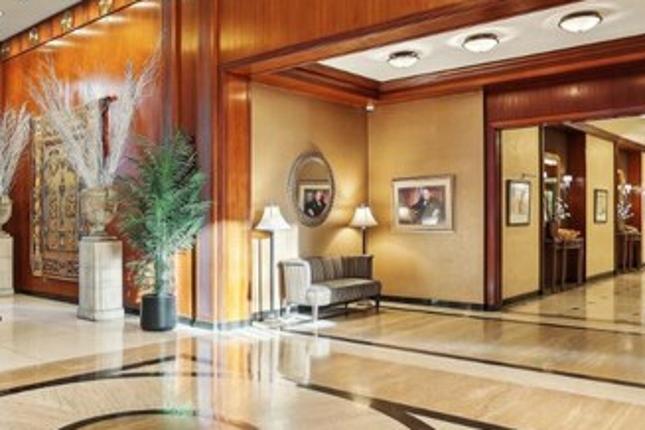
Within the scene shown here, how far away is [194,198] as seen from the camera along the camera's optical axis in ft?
22.4

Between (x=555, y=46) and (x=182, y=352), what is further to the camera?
(x=555, y=46)

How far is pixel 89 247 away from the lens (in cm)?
731

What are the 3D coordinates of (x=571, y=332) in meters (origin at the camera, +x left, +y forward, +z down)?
(-2.73, 7.58, 1.33)

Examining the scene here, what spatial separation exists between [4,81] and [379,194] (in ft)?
22.0

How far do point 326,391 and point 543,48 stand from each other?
5849 millimetres

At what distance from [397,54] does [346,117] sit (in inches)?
77.7

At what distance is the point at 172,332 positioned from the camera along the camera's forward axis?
6.67 meters

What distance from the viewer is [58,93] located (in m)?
8.71

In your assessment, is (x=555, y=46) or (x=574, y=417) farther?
(x=555, y=46)

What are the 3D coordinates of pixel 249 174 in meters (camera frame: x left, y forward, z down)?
(0.88, 7.31, -0.48)

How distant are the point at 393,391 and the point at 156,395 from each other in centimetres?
171

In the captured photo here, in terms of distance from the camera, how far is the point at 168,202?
657 cm

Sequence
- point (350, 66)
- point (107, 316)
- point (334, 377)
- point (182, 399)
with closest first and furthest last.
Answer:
point (182, 399)
point (334, 377)
point (107, 316)
point (350, 66)

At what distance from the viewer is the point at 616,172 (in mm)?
15489

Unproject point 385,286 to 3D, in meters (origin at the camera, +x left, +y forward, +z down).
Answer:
(-0.95, 10.25, 1.15)

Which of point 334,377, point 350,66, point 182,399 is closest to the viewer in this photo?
point 182,399

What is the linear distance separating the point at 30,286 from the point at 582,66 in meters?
8.63

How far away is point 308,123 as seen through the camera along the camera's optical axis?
9.09 meters

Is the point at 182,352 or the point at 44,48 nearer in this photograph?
the point at 182,352

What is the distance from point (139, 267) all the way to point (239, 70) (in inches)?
99.4

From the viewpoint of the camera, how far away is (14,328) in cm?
660

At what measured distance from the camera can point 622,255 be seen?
1638cm
